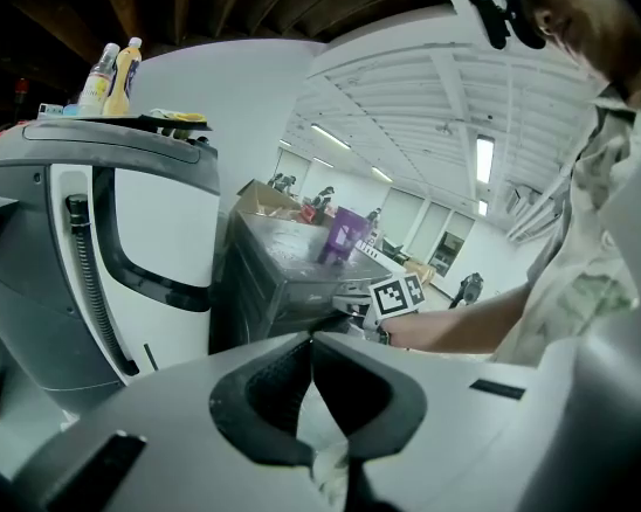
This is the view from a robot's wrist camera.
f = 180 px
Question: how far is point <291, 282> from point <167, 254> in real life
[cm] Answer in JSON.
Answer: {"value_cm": 29.0}

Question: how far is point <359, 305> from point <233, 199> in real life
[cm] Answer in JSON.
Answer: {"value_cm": 158.0}

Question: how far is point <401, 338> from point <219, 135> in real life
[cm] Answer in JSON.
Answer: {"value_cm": 170.7}

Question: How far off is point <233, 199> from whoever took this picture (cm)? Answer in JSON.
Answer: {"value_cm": 149.1}

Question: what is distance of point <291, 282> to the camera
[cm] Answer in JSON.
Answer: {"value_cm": 41.7}

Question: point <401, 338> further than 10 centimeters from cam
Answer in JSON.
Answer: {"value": true}

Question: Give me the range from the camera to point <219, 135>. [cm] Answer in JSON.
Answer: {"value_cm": 112.2}

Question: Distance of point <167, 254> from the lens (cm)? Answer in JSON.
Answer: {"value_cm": 30.5}

